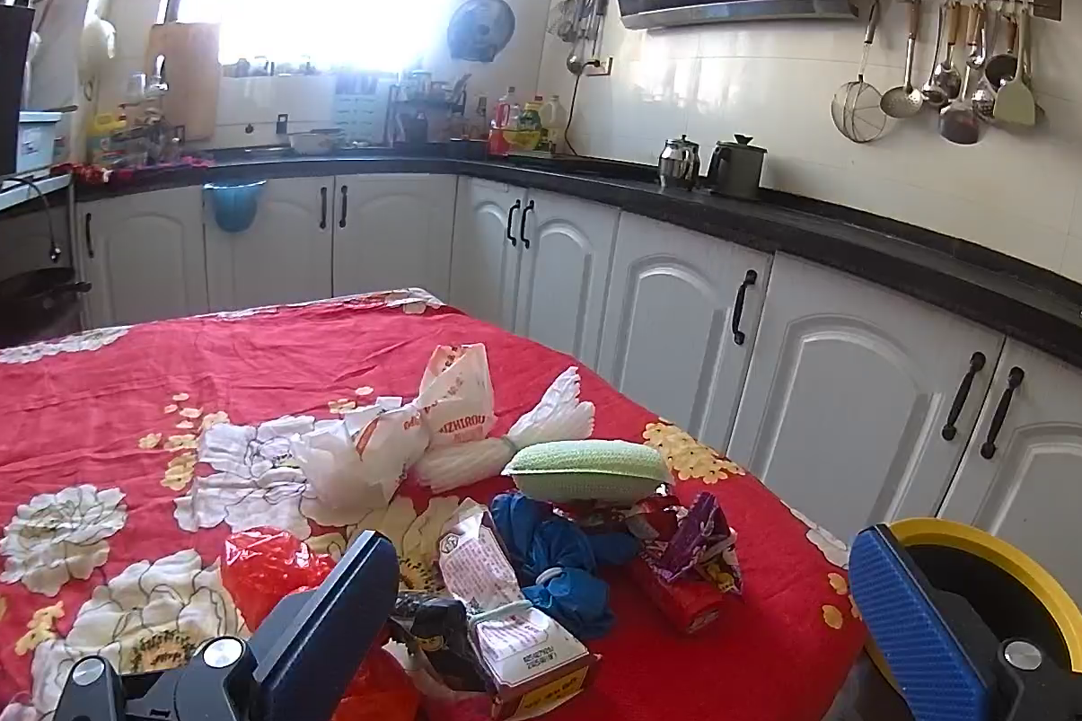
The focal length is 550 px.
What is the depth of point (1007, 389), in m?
0.572
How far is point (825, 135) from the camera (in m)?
1.276
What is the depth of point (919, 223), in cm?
114.1
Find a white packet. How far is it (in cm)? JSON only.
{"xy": [560, 419], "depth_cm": 40.2}
